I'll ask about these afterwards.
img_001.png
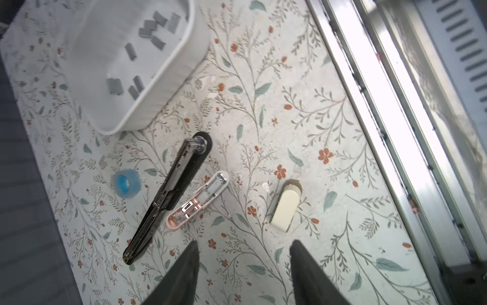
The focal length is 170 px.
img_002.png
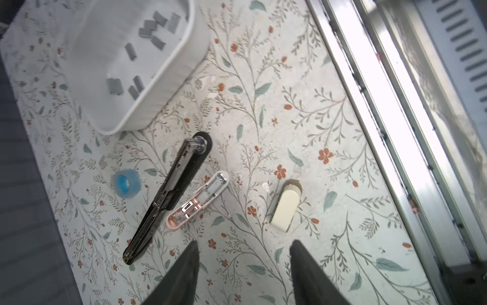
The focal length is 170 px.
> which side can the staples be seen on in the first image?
Left
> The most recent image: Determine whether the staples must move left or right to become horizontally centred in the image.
Right
